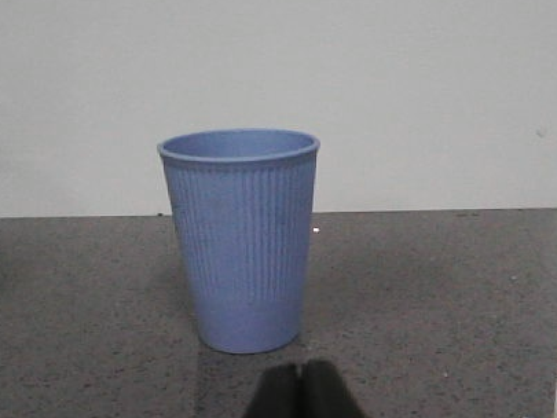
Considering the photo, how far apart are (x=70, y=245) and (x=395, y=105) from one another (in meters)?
0.28

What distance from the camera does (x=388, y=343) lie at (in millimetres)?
356

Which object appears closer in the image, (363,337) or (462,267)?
(363,337)

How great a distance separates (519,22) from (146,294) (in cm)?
35.4

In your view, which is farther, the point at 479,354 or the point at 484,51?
the point at 484,51

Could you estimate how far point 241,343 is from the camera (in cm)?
34.4

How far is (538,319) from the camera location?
14.84 inches

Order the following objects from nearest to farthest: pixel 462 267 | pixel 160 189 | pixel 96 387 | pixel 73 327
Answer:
pixel 96 387 → pixel 73 327 → pixel 462 267 → pixel 160 189

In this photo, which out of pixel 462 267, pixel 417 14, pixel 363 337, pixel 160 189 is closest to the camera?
pixel 363 337

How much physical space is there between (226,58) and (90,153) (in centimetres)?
14.5

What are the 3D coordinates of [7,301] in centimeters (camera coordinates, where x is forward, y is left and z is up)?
(43.0, 17.0, -5.8)

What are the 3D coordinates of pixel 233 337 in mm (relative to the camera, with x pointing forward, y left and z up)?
(343, 23, -66)

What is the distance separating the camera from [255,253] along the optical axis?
0.32 m

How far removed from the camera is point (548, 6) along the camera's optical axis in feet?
1.72

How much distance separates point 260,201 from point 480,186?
0.32 metres

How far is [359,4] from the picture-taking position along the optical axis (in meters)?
0.54

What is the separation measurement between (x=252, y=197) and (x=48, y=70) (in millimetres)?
333

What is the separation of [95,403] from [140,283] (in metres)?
0.15

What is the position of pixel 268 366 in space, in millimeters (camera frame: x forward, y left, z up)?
(337, 5, -79)

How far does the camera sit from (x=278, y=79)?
0.56m

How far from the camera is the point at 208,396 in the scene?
312 millimetres

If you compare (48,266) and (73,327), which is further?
(48,266)

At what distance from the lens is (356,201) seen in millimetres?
585
